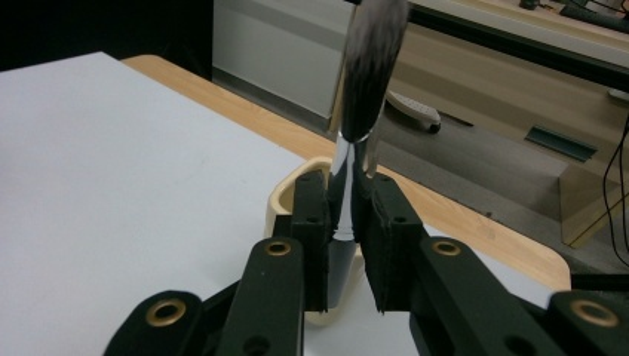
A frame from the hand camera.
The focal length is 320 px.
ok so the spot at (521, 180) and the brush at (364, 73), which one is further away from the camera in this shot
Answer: spot at (521, 180)
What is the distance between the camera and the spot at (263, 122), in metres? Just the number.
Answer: 0.53
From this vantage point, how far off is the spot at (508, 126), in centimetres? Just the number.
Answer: 123
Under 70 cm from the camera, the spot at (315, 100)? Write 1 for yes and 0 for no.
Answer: 0
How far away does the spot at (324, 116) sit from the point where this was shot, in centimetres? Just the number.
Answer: 164
